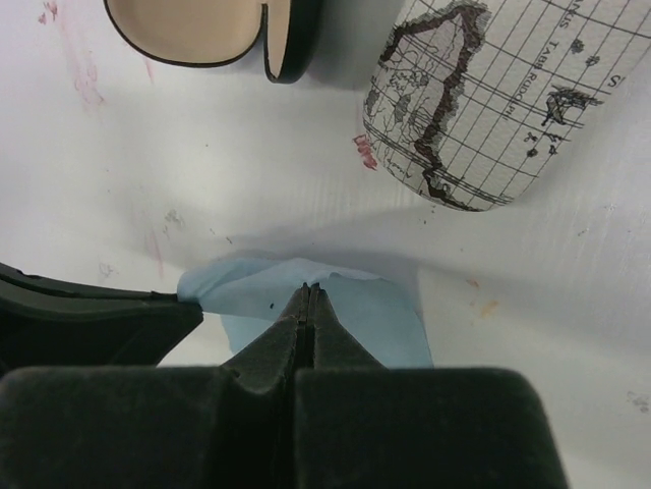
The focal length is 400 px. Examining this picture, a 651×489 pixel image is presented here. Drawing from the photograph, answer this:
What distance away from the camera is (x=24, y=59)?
277mm

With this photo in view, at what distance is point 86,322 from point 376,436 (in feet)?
0.55

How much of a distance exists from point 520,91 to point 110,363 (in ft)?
0.62

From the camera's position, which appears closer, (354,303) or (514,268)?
(514,268)

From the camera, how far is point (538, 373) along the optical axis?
0.16 meters

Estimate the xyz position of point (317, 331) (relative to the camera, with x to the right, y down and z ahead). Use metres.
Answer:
(-0.003, 0.022, 0.102)

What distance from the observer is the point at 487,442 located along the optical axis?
30mm

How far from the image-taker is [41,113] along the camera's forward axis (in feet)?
0.95

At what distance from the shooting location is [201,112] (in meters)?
0.21

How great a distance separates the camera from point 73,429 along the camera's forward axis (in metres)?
0.03

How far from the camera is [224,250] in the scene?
0.763ft

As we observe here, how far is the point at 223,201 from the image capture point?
22.0cm

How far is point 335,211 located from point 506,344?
0.09 meters

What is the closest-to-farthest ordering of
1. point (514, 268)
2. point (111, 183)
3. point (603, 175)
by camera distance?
point (603, 175) < point (514, 268) < point (111, 183)

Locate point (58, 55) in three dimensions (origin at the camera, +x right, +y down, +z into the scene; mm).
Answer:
(-175, -124, 256)

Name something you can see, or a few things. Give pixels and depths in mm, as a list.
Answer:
- beige map-print pouch (488,103): 105 mm

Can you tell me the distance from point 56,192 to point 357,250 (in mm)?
268

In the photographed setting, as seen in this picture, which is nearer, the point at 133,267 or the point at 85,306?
the point at 85,306
